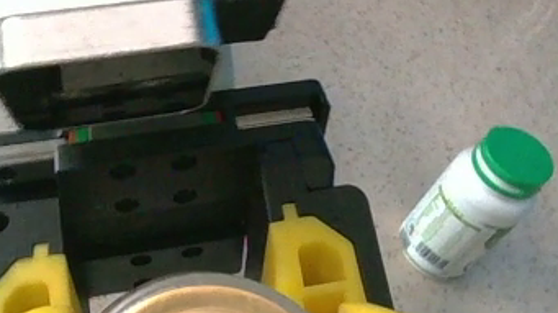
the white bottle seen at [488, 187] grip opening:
5 centimetres
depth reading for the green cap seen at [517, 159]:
34 centimetres
